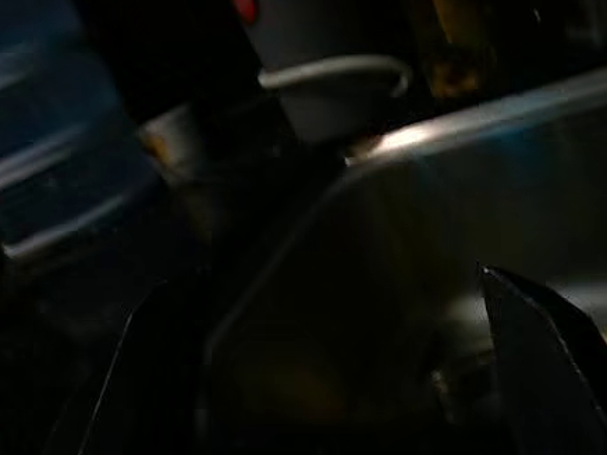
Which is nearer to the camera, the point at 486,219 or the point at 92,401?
the point at 92,401

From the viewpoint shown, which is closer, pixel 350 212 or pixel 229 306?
pixel 229 306

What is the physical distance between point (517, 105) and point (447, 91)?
0.072m

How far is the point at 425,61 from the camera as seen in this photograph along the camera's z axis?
0.514 meters

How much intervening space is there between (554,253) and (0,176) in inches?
23.10

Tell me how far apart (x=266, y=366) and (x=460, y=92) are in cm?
30.7

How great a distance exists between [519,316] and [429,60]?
453 mm

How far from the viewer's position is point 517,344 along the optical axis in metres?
0.096

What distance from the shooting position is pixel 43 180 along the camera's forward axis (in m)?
0.645

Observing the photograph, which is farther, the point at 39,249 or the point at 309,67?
the point at 39,249

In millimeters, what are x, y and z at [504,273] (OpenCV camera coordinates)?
(39, 9, 109)

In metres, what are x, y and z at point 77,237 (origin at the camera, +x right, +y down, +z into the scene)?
(-0.264, 0.011, 0.656)

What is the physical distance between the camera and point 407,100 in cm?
54.8

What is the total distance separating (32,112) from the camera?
2.072 ft

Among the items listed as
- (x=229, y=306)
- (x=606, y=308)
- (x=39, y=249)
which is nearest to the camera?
(x=229, y=306)

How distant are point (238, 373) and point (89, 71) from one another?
0.484m

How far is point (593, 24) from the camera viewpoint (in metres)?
0.464

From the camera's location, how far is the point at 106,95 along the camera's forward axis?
69.8cm

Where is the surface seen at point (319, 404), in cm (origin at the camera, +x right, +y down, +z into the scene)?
(1.2, 13.0, 42.3)

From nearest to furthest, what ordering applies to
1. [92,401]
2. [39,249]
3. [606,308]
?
[92,401]
[606,308]
[39,249]

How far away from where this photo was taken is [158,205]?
663mm

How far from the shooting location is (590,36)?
0.468 meters

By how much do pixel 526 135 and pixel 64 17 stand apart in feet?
1.791
